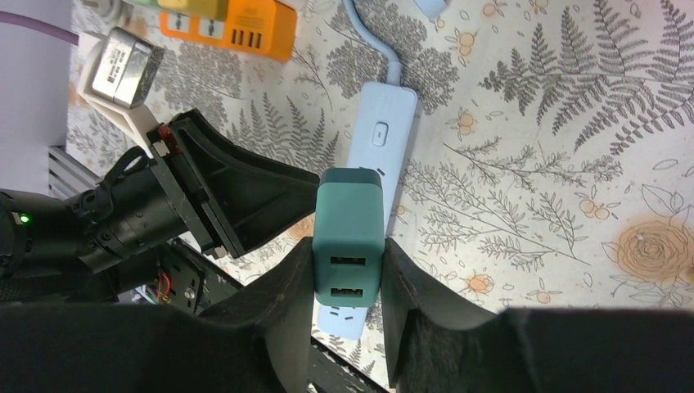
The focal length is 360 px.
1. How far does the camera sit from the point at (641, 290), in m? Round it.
0.24 metres.
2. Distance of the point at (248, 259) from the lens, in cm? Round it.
42 centimetres.
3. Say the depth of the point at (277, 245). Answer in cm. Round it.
39 centimetres.
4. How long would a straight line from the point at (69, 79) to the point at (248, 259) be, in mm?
426 millimetres.
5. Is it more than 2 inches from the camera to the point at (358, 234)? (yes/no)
Yes.
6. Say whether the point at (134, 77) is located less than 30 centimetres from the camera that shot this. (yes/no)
Yes.
